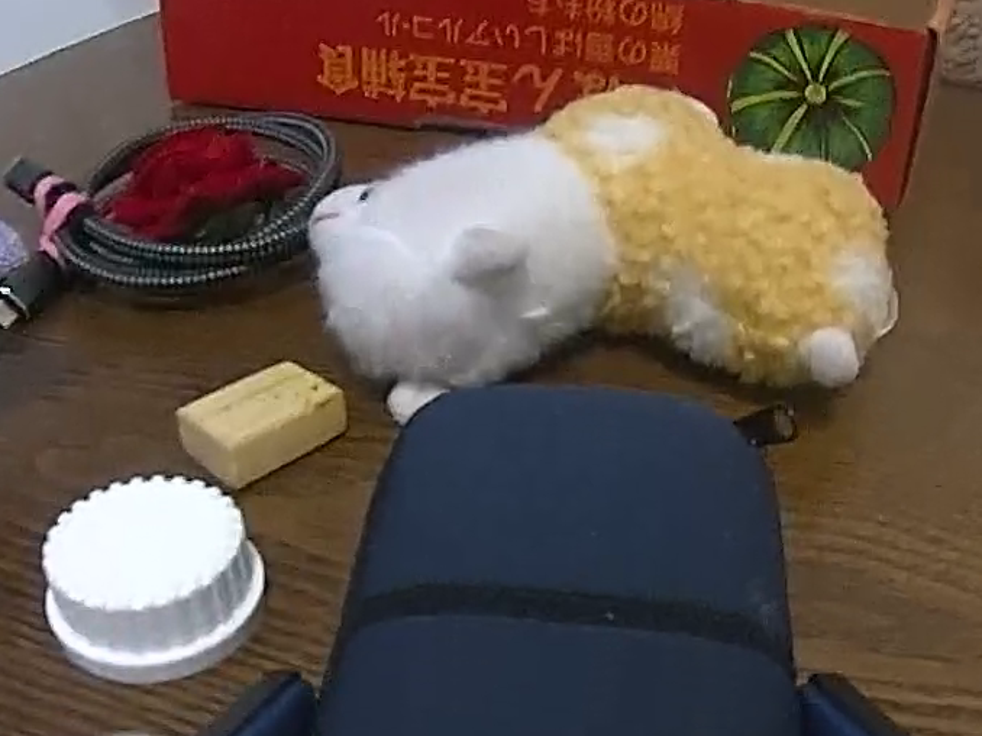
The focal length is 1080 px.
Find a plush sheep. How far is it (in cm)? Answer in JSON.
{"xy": [622, 216], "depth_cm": 24.2}
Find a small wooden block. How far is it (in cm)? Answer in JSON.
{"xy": [267, 419], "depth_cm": 21.6}
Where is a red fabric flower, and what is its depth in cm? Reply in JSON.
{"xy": [187, 177], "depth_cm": 28.2}
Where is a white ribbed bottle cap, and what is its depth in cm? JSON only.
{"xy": [155, 570], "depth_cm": 17.1}
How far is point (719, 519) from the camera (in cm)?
15.0
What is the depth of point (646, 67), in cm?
36.3
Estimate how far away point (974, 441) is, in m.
0.24
